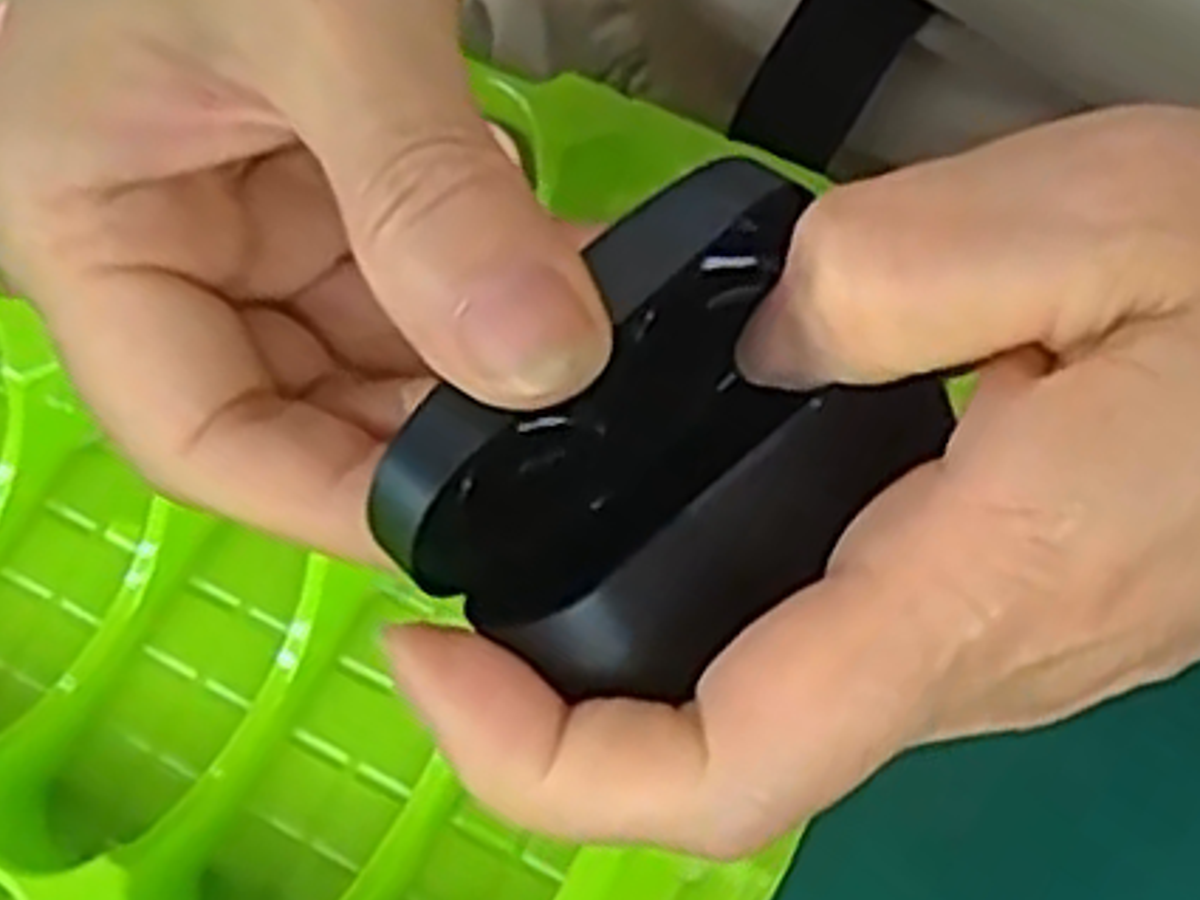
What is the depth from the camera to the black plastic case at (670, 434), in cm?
18.1
